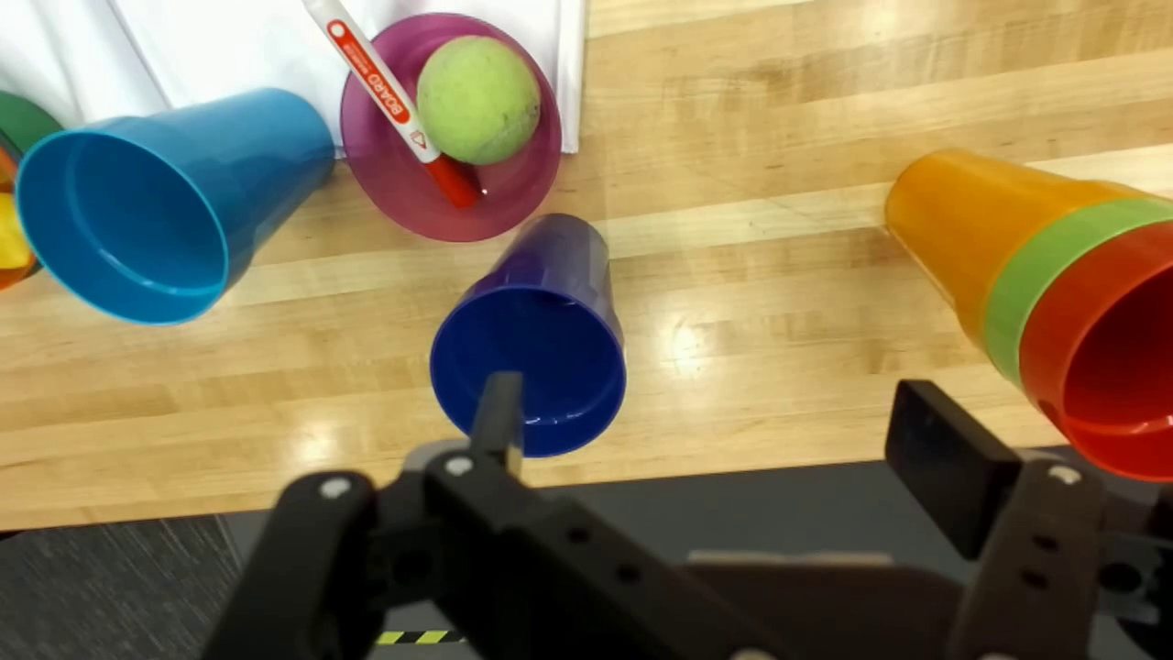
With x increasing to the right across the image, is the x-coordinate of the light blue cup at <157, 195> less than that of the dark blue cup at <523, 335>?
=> yes
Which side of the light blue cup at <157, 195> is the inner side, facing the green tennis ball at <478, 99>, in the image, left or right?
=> right
